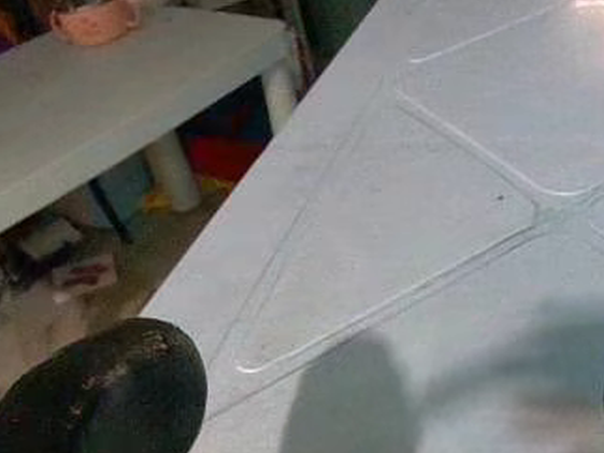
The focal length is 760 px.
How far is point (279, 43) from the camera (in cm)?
107.5
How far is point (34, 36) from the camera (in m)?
1.24
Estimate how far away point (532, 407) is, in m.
0.15
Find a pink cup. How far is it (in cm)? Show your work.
Position in the image: (96, 15)
Endpoints: (52, 29), (137, 4)
Apparent size = sqrt((137 - 52)^2 + (29 - 4)^2) = 89 px
Physical size ≈ 13.2 cm
Distance = focal length * physical size / apparent size = 760 * 13.2 / 89 = 112.7 cm
